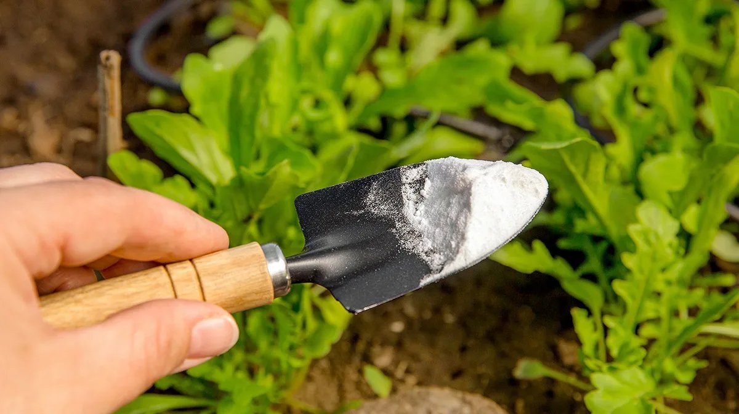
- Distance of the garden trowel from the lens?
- About 15.6 in.
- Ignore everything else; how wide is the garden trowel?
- About 1.9 in.
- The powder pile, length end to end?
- About 2.7 in.
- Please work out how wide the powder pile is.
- About 1.6 in.
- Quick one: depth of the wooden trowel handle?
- About 14.3 in.
